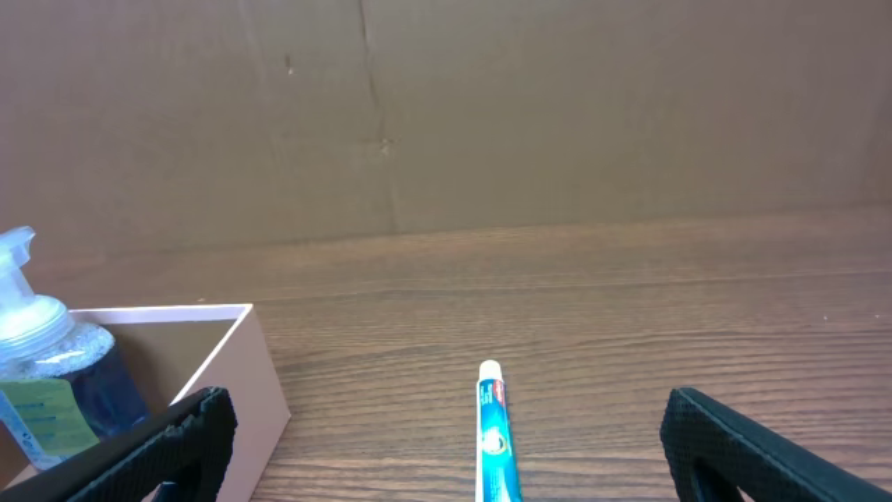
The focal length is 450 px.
Prompt: Fingertips to the toothpaste tube at <496, 466>, what's the distance?
(1) 21 centimeters (2) 178 centimeters (3) 42 centimeters (4) 87 centimeters
Response: 1

Prompt: Looking at the image, how far left or right of the fingertips is the box at <193, 347>?
(1) left by 18 centimeters (2) right by 18 centimeters
Response: 1

Prompt: Ignoring left-right and up-down, how far ahead of the fingers along the gripper's pointing direction is the box at <193, 347>?
(1) 19 centimeters (2) 9 centimeters
Response: 1

